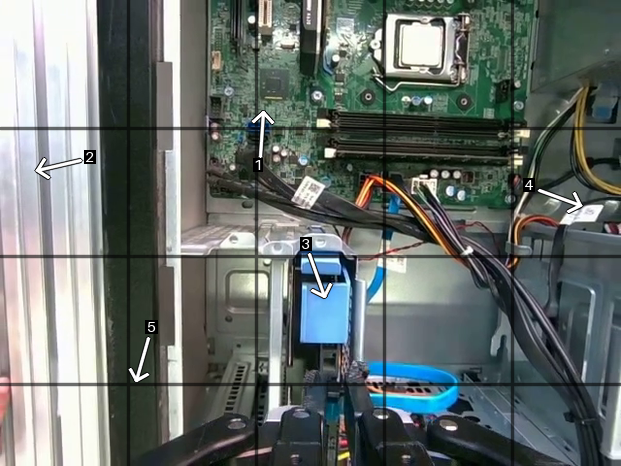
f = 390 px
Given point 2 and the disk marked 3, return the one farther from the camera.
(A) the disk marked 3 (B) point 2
B
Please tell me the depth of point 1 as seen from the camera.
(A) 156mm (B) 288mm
B
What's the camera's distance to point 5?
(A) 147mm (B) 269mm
A
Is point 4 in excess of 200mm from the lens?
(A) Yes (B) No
A
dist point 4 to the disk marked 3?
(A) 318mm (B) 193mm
B
